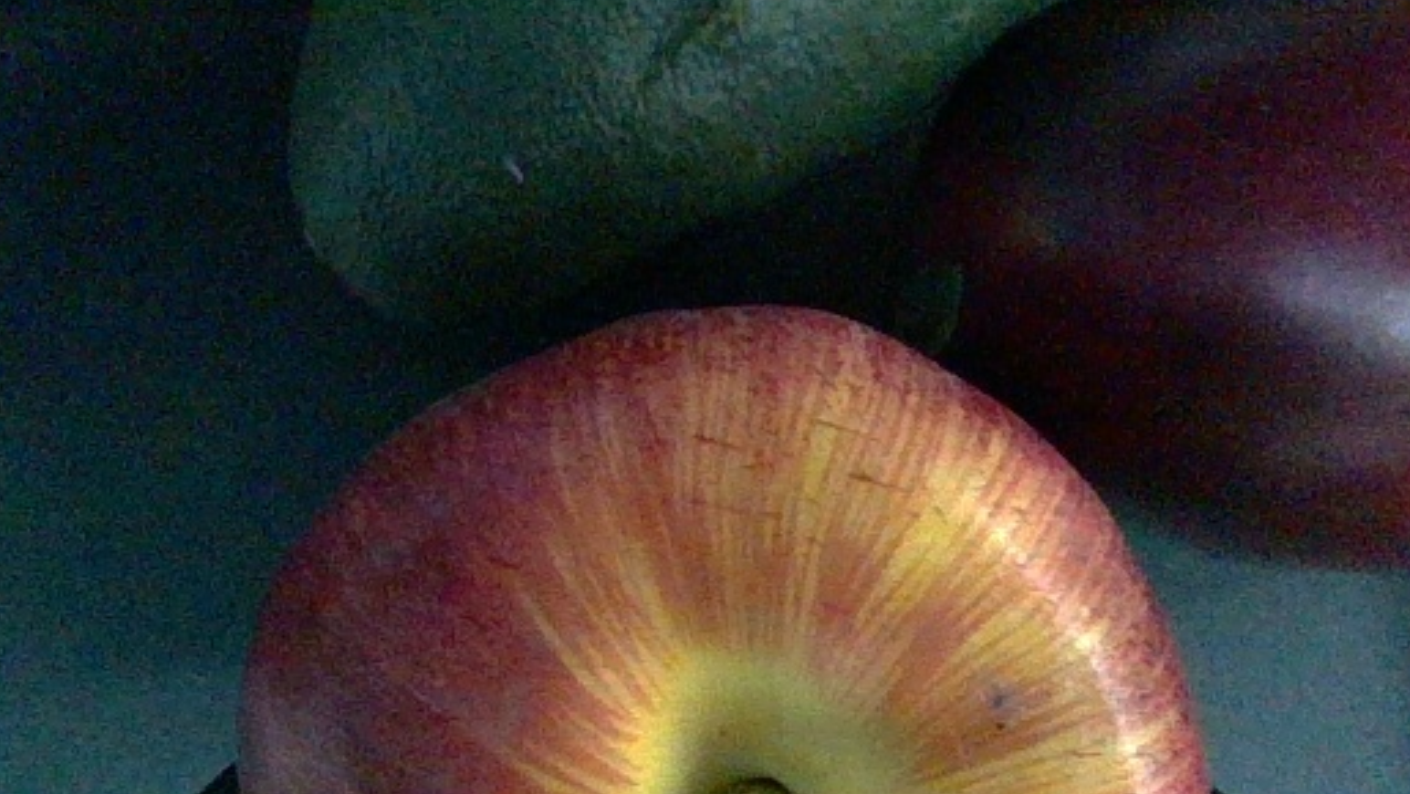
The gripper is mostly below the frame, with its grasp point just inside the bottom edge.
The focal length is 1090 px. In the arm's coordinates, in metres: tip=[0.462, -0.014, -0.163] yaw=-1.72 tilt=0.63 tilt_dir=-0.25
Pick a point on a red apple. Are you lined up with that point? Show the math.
Red apple: at (729, 773)
Spot straight below the gripper: (704, 783)
Offset right in the picture ≈ -0.003 m
Offset up in the picture ≈ 0.005 m
Picture right, in the arm's axes = (cos(yaw), sin(yaw)) = (cos(-1.72), sin(-1.72)) = (-0.149, -0.989)
Picture up, in the arm's axes = (-sin(yaw), cos(yaw)) = (0.989, -0.149)
Move = offset right × picture right + offset up × picture up = -0.003 × (-0.149, -0.989) + 0.005 × (0.989, -0.149) = (0.005, 0.002) m
New position = tip + move = (0.462, -0.014) + (0.005, 0.002) = (0.467, -0.012) m
Length of the move = √(0.005² + 0.002²) = 0.005 m
Lined up (within 0.02 m)? 0.005 < 0.02, so yes
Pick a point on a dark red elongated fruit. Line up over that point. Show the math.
Dark red elongated fruit: at (1236, 225)
Spot straight below the gripper: (704, 783)
Offset right in the picture ≈ 0.041 m
Offset up in the picture ≈ 0.048 m
Picture right, in the arm's axes = (cos(yaw), sin(yaw)) = (cos(-1.72), sin(-1.72)) = (-0.149, -0.989)
Picture up, in the arm's axes = (-sin(yaw), cos(yaw)) = (0.989, -0.149)
Move = offset right × picture right + offset up × picture up = 0.041 × (-0.149, -0.989) + 0.048 × (0.989, -0.149) = (0.041, -0.048) m
New position = tip + move = (0.462, -0.014) + (0.041, -0.048) = (0.503, -0.062) m
Length of the move = √(0.041² + (-0.048)²) = 0.063 m
Lined up already (within 0.02 m)? 0.063 ≥ 0.02, so no
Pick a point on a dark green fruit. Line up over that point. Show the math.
Dark green fruit: at (647, 64)
Spot straight below the gripper: (704, 783)
Offset right in the picture ≈ -0.007 m
Offset up in the picture ≈ 0.062 m
Picture right, in the arm's axes = (cos(yaw), sin(yaw)) = (cos(-1.72), sin(-1.72)) = (-0.149, -0.989)
Picture up, in the arm's axes = (-sin(yaw), cos(yaw)) = (0.989, -0.149)
Move = offset right × picture right + offset up × picture up = -0.007 × (-0.149, -0.989) + 0.062 × (0.989, -0.149) = (0.062, -0.002) m
New position = tip + move = (0.462, -0.014) + (0.062, -0.002) = (0.524, -0.016) m
Length of the move = √(0.062² + (-0.002)²) = 0.062 m
Lined up already (within 0.02 m)? 0.062 ≥ 0.02, so no
